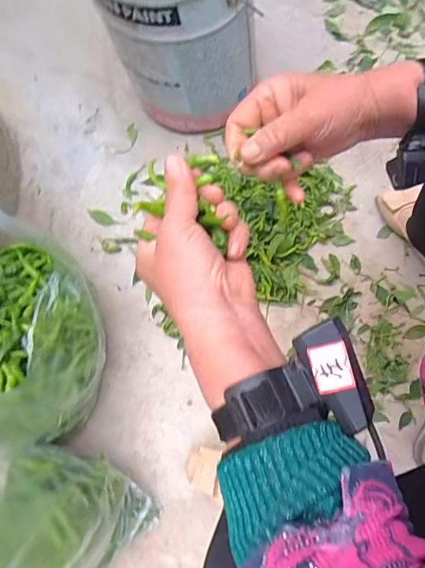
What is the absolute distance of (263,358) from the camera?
0.868ft

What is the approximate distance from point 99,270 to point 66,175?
249 mm

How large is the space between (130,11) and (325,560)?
760 millimetres

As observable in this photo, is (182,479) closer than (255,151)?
No

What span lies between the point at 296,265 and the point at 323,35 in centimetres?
58.8

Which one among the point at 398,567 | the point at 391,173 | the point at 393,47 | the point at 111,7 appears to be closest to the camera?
the point at 398,567

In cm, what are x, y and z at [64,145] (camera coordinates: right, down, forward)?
(-31.9, -30.7, 100.8)

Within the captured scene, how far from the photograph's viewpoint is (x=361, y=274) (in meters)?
0.796

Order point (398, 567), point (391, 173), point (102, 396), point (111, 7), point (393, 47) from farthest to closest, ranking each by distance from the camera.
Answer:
point (393, 47) > point (102, 396) > point (111, 7) > point (391, 173) > point (398, 567)

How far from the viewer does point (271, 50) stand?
0.955 meters

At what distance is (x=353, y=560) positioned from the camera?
191 millimetres

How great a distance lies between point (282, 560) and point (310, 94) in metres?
0.305

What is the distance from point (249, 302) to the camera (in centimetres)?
28.3

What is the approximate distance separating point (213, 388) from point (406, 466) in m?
0.566

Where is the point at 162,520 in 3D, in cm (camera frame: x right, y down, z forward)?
(-7.9, 40.2, 71.5)

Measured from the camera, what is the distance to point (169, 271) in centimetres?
27.2

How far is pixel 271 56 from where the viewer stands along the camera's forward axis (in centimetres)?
95.6

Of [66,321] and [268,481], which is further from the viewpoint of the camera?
[66,321]

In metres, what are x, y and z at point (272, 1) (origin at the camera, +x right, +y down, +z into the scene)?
(0.158, -0.694, 1.033)

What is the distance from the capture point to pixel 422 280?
30.30 inches

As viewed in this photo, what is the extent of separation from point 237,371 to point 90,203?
76.9cm

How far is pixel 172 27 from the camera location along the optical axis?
0.687m

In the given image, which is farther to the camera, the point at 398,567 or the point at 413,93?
the point at 413,93
